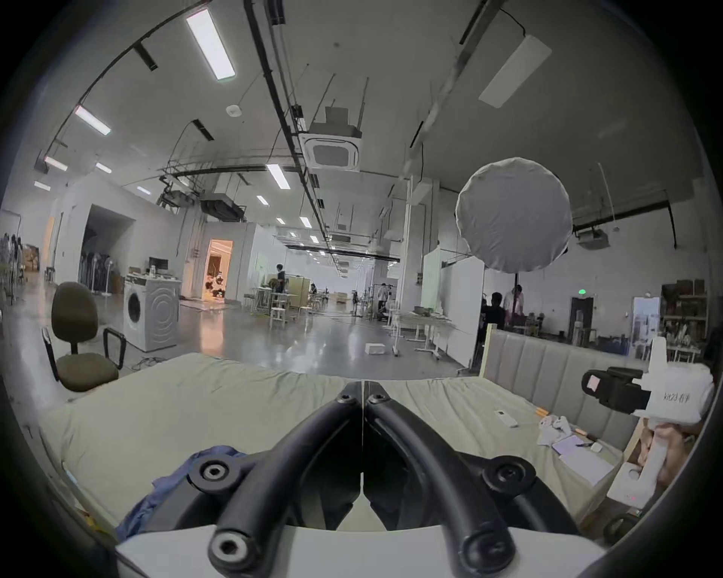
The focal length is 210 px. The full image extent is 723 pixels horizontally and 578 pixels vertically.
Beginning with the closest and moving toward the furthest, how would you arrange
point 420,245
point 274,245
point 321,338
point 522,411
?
point 522,411 → point 321,338 → point 420,245 → point 274,245

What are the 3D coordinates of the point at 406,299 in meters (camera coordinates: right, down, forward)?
(1.318, 0.278, 6.183)

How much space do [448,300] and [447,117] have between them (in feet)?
13.816

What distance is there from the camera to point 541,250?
3.628ft

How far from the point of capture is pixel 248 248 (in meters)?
6.587

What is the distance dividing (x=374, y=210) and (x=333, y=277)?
10.849 feet

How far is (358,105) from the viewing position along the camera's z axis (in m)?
3.747

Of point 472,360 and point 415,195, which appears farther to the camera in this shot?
point 415,195

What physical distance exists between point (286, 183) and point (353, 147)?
2301mm

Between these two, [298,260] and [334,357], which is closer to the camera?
[334,357]

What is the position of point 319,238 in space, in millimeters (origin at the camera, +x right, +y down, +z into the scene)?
(-1656, -2018, 8133)

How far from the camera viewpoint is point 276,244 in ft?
25.029

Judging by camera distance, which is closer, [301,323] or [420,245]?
[301,323]

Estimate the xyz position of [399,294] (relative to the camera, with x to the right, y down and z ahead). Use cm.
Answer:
(116.0, 15.2, 649.7)

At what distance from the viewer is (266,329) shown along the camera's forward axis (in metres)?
4.198

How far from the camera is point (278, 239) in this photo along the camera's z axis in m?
7.836

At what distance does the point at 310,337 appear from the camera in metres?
4.181

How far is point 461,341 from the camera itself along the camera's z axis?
125.72 inches

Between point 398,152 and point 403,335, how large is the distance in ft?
17.030

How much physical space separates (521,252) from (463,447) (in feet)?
4.235

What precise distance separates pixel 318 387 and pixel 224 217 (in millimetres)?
7507

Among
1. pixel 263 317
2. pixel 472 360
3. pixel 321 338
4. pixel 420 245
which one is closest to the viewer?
pixel 472 360

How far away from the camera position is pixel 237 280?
6.490 meters
